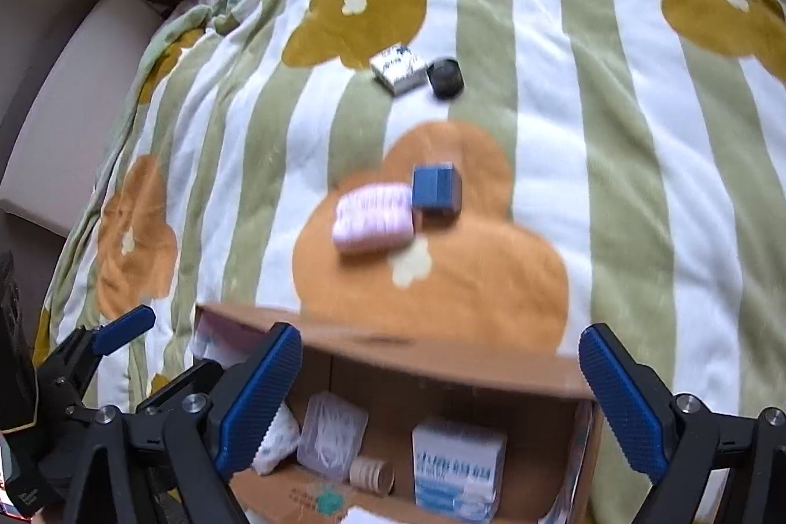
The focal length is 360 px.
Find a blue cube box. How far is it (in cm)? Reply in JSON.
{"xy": [435, 188], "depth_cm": 31.3}
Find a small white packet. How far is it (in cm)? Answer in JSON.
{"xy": [397, 67], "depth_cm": 37.4}
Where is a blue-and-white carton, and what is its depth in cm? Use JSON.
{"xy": [457, 476], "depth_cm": 21.9}
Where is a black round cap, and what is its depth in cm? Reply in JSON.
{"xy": [446, 78], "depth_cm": 35.0}
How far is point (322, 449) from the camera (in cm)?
28.5
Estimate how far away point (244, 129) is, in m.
0.424
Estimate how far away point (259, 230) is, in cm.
40.0
